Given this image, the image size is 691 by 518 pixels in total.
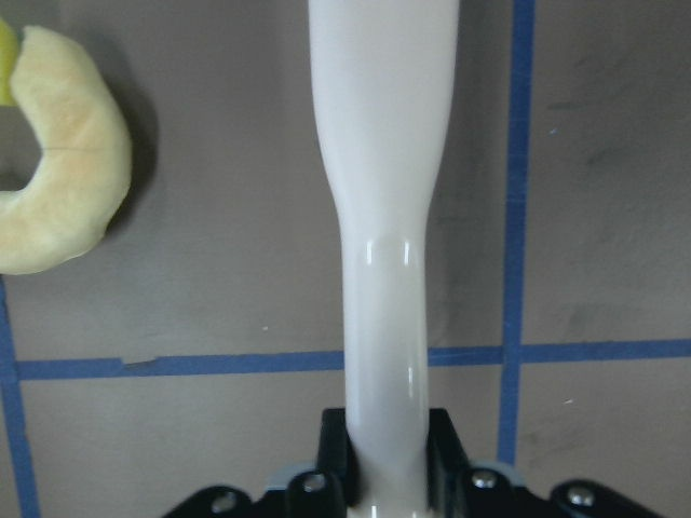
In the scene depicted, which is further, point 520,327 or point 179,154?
point 520,327

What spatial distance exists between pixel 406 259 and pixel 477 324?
0.126 meters

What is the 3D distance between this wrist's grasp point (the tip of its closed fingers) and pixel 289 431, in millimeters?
106

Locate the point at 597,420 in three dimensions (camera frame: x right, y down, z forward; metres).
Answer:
(0.128, 0.086, 0.260)

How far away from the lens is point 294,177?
228mm

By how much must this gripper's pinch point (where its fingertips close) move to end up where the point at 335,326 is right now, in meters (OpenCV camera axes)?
(-0.019, -0.026, 0.083)

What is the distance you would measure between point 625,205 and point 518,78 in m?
0.080

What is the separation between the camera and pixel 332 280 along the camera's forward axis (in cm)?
23.8

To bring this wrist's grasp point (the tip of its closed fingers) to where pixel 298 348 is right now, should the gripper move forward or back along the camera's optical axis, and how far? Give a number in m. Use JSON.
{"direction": "forward", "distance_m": 0.084}

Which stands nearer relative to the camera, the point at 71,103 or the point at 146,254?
the point at 71,103

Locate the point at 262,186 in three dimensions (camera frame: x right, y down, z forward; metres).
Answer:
(-0.041, -0.032, 0.228)

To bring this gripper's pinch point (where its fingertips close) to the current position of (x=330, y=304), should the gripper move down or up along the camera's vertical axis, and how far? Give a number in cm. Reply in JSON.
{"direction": "up", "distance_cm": 3.6}

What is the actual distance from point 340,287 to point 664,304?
0.163 m

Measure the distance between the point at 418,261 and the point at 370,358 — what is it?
0.097 ft

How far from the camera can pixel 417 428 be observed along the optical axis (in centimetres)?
13.8

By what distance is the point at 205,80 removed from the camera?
0.716 feet

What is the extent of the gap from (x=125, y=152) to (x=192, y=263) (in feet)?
0.186

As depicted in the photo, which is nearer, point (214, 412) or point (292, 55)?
point (292, 55)

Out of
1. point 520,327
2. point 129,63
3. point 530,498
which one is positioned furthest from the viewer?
point 520,327

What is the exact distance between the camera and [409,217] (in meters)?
0.134

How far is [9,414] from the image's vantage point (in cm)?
24.3

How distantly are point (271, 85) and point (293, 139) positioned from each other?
0.081 ft

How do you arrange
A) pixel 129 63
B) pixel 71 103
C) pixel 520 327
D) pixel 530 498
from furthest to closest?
pixel 520 327 → pixel 129 63 → pixel 71 103 → pixel 530 498

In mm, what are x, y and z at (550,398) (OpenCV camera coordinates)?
(102, 74, 257)

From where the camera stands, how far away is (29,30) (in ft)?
0.634

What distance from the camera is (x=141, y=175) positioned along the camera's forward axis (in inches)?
8.88

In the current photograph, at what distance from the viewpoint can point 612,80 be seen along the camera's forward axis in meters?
0.227
